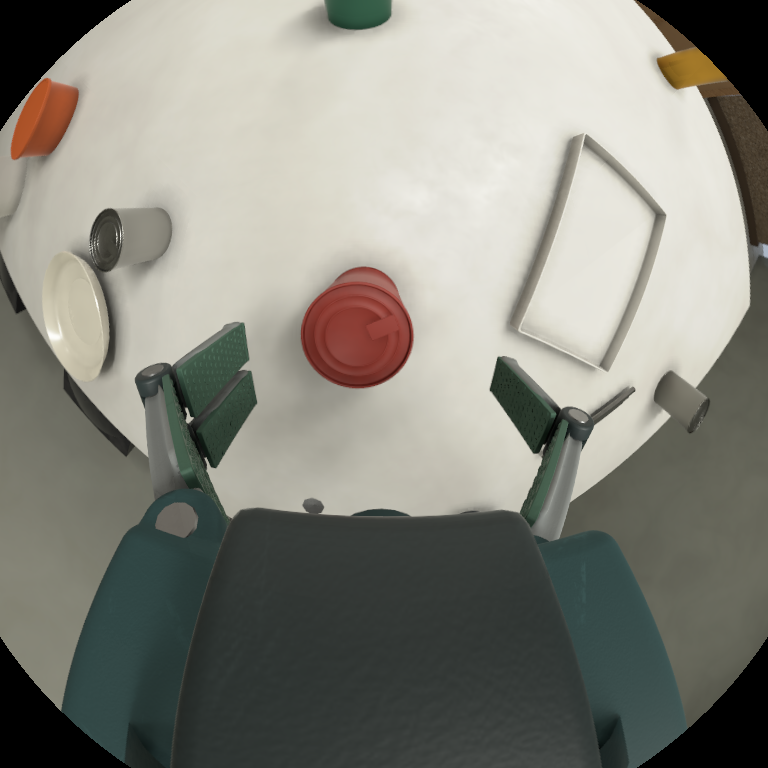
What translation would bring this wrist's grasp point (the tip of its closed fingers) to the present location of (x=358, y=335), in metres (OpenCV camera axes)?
(-0.013, -0.029, 0.045)

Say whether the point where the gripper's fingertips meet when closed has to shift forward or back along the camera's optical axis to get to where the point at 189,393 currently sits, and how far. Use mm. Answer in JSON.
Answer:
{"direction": "back", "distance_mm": 71}

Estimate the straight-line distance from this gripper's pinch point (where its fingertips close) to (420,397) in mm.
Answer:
246

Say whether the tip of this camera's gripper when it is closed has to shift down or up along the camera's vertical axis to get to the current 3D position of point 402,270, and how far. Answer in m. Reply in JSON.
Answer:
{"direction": "up", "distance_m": 0.130}

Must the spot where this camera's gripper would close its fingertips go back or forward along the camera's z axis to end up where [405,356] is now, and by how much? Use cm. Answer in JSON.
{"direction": "forward", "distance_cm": 5.4}

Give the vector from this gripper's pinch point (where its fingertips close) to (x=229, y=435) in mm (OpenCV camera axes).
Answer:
(-83, 40, -32)

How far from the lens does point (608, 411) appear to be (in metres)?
0.42

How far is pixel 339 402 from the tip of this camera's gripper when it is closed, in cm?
24.7

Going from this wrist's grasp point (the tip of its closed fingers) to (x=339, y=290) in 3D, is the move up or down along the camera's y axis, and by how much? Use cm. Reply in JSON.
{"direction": "up", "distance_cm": 6.2}

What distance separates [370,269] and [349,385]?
147 millimetres

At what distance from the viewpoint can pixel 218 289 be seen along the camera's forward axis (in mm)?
319

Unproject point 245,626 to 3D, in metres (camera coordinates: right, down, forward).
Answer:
(-0.010, 0.018, 0.013)

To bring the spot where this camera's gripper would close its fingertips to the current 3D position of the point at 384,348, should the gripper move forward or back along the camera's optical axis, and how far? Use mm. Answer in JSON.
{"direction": "forward", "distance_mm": 51}

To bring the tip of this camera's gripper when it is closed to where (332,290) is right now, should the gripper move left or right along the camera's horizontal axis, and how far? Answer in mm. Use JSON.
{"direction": "left", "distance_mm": 32}

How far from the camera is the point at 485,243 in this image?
304mm

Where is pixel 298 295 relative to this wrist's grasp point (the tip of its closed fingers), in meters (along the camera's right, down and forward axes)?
(-0.102, -0.104, 0.157)

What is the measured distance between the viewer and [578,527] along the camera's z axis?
5.156ft

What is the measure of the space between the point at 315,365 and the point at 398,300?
8.8 cm

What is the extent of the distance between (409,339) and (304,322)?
0.09 metres

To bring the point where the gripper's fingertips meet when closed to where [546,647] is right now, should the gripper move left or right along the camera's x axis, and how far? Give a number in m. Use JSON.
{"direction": "right", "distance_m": 0.020}
